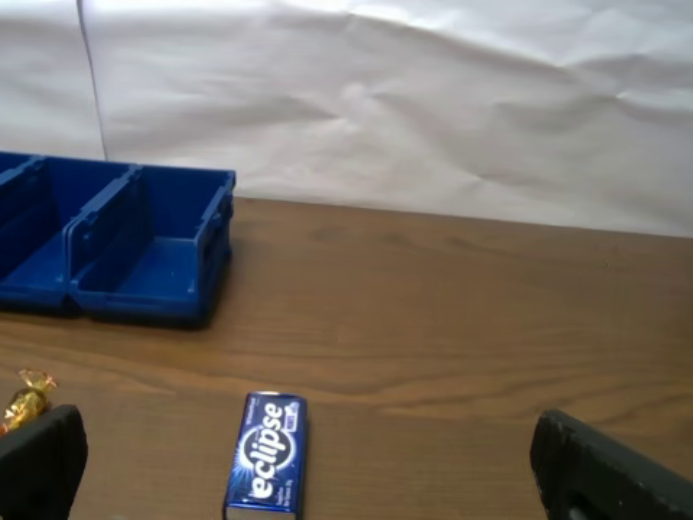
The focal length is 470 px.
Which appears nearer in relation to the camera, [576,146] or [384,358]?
[384,358]

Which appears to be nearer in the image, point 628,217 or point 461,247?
point 461,247

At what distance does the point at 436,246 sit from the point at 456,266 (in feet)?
0.15

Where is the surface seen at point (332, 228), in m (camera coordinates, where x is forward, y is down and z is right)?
(0.566, -0.037, -0.017)

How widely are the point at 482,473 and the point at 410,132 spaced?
39.8cm

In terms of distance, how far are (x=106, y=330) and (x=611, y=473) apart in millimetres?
367

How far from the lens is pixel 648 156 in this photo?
595mm

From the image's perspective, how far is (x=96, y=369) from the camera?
32.3 centimetres

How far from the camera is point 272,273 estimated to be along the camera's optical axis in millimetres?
464

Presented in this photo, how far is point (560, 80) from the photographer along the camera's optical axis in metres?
0.55

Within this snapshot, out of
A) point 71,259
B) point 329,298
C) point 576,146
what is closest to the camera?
point 71,259

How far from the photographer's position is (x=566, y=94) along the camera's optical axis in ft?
1.82

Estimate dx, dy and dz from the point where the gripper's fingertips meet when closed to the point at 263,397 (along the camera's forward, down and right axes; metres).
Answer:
(0.193, 0.055, -0.045)

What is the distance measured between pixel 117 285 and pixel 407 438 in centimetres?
27.7

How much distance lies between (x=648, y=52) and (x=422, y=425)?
0.48 meters

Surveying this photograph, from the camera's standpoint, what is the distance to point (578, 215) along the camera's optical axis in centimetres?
63.7

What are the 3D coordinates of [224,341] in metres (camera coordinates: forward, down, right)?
(0.367, 0.065, -0.097)

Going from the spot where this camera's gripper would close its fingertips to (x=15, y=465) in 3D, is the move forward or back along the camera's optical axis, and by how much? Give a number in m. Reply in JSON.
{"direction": "back", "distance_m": 0.028}

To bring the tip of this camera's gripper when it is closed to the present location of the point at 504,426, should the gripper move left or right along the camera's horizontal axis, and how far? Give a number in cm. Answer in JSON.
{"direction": "right", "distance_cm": 11.5}

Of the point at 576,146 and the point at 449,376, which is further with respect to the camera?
the point at 576,146

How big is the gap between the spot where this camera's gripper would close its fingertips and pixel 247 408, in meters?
0.20

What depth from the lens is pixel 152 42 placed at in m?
0.52

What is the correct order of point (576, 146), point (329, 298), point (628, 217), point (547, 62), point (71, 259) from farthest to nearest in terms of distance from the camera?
point (628, 217), point (576, 146), point (547, 62), point (329, 298), point (71, 259)

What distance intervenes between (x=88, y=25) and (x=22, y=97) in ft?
0.43

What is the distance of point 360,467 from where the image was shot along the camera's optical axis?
28.5 cm

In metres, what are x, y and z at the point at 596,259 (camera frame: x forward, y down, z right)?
(0.575, -0.001, 0.292)

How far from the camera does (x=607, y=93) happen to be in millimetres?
555
